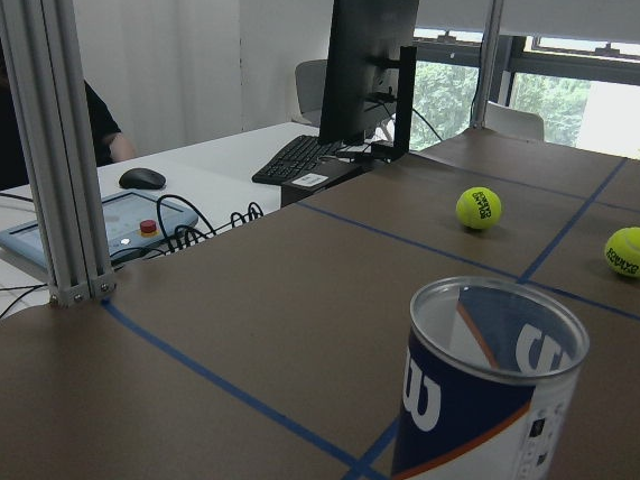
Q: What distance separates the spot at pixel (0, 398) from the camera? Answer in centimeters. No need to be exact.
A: 46 centimeters
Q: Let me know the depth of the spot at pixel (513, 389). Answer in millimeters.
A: 202 millimeters
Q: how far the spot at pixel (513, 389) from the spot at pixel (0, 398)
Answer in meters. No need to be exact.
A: 0.45 meters
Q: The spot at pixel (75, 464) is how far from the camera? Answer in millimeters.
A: 406 millimeters
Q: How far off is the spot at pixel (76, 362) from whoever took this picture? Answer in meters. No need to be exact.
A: 0.51 meters
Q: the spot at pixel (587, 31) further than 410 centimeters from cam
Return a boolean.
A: false
